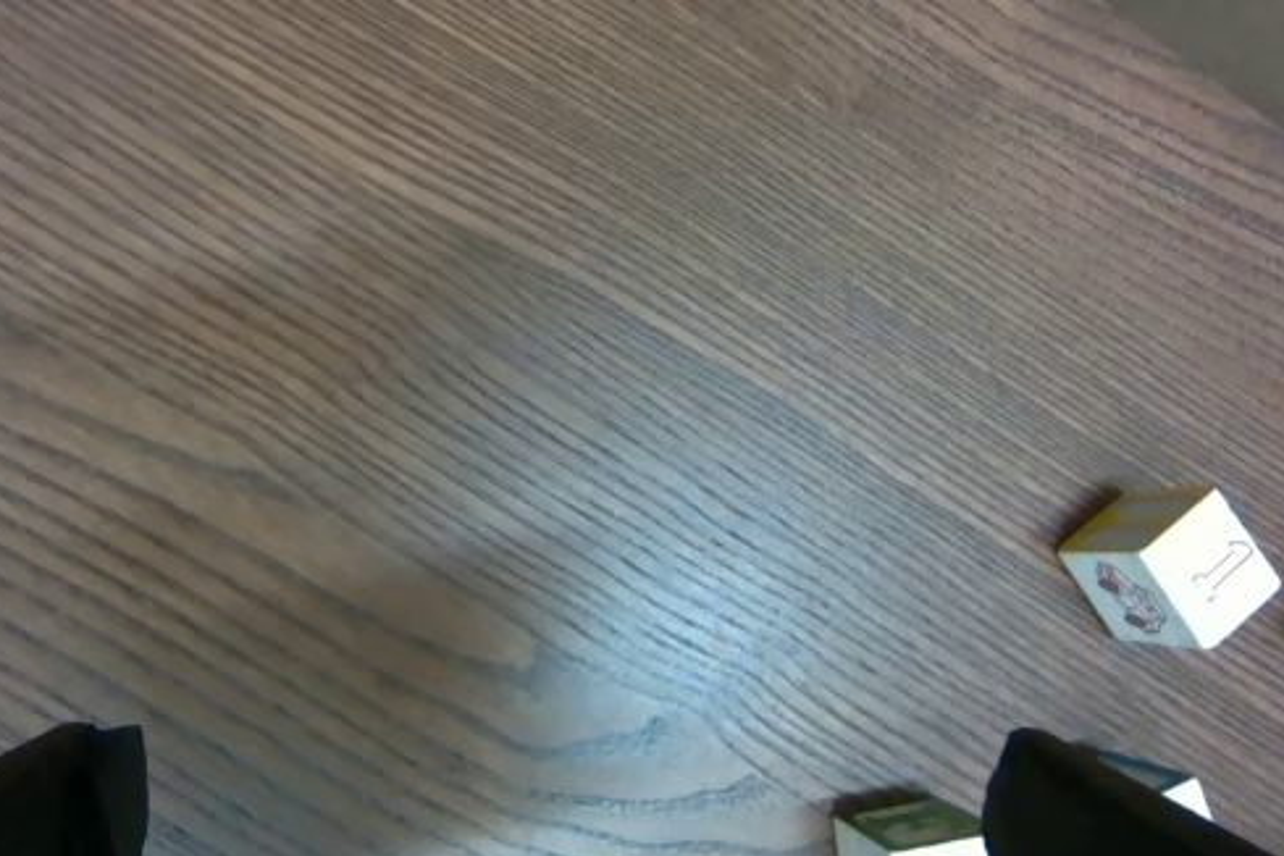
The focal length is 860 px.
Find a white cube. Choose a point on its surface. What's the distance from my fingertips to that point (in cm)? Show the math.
Where the fingertips would meet: at (526, 777), depth ≈ 9.5 cm
White cube: at (1164, 560), depth ≈ 21.3 cm
Ahead = object depth − fingertip depth = 21.3 − 9.5 = 11.8 cm
Right of the fingertips ≈ 16.0 cm
Down from the fingertips ≈ -1.2 cm
Distance = √(ahead² + right² + down²) = √(11.8² + 16.0² + (-1.2)²) = 19.9 cm
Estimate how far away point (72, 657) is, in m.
0.205
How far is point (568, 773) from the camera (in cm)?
21.9
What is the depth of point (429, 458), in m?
0.222
